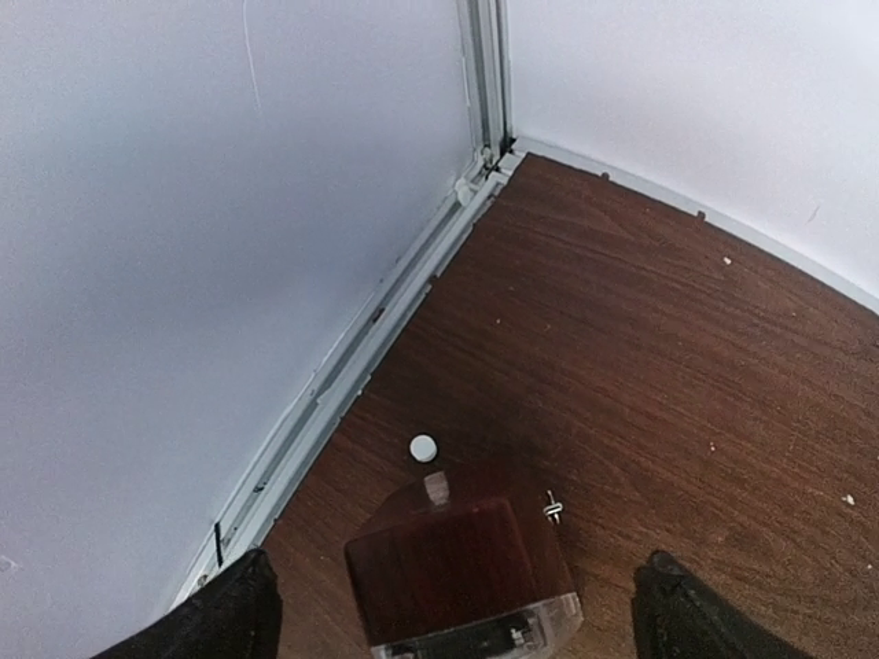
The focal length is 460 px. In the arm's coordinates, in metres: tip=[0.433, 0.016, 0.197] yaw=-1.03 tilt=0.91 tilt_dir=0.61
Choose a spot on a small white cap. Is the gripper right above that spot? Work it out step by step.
Small white cap: at (422, 446)
Going straight down, the gripper lands at: (456, 583)
Gap right in the picture: about -0.039 m
Gap up in the picture: about 0.082 m
Picture right, in the arm's axes = (cos(yaw), sin(yaw)) = (cos(-1.03), sin(-1.03)) = (0.515, -0.857)
Picture up, in the arm's axes = (-sin(yaw), cos(yaw)) = (0.857, 0.515)
Move = gap right * picture right + gap up * picture up = -0.039 * (0.515, -0.857) + 0.082 * (0.857, 0.515) = (0.050, 0.076) m
Goal = tip + move = (0.433, 0.016) + (0.050, 0.076) = (0.483, 0.092) m
Length of the move = sqrt(0.050^2 + 0.076^2) = 0.091 m
Lined up (within 0.02 m)? 0.091 >= 0.02, so no
